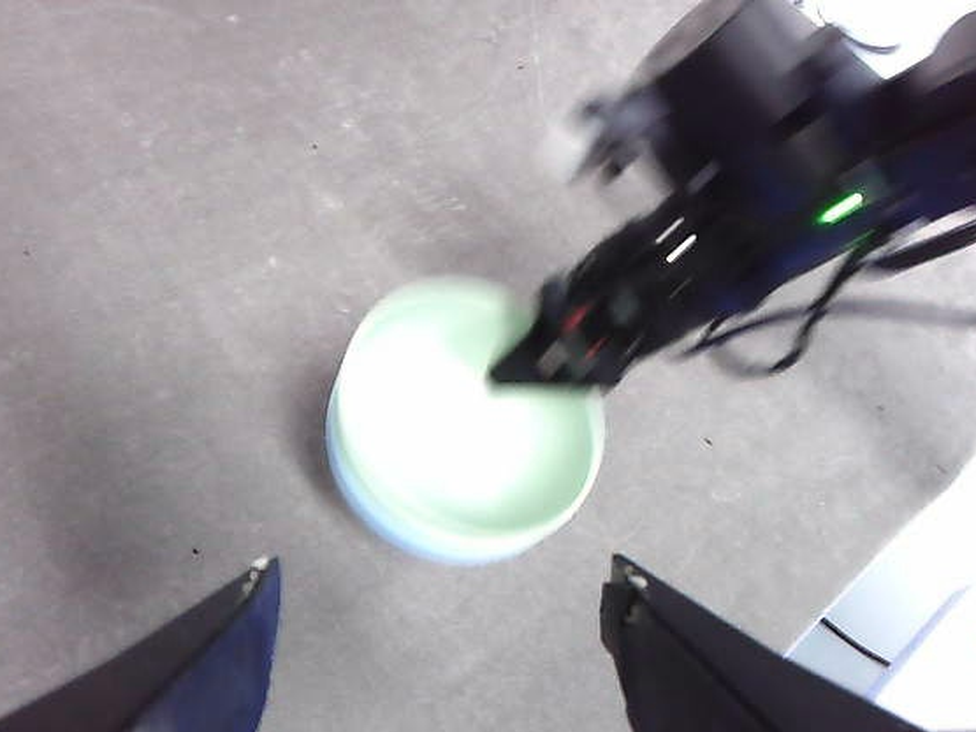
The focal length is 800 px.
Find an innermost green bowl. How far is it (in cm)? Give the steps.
Location: (468, 456)
Endpoints: (372, 312), (556, 527)
Span in the image = sqrt((556 - 372)**2 + (527 - 312)**2) = 283 px
Real span ~ 13.9 cm
Distance = focal length * real span / span in the image = 800 * 13.9 / 283 = 39.3 cm
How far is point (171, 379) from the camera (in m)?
0.507
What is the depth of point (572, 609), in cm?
48.3
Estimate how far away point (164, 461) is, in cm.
47.7
